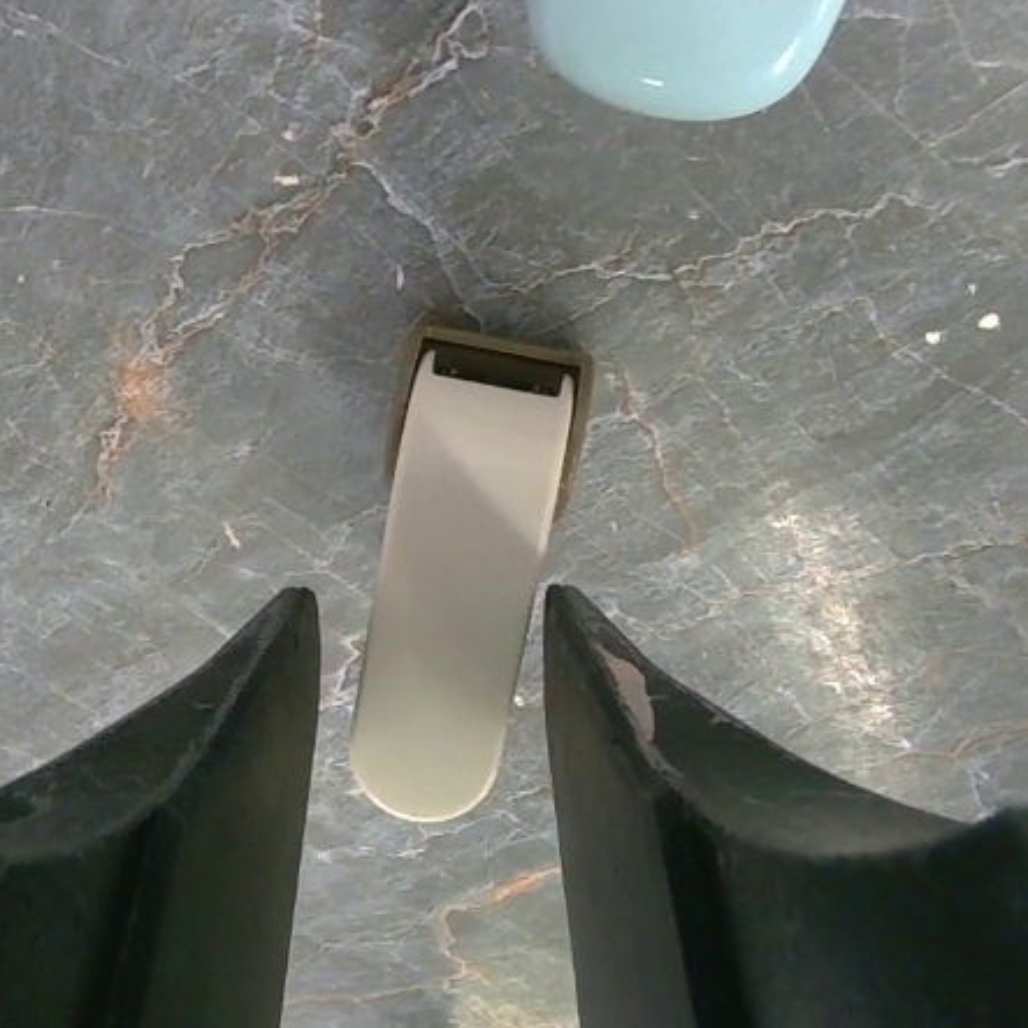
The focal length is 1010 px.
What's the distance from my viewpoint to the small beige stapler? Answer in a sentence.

It's roughly 5.4 in from the lens.

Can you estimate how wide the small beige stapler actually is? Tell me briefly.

About 0.8 in, judging by the image.

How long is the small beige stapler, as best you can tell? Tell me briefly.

Around 2.7 in, longest side.

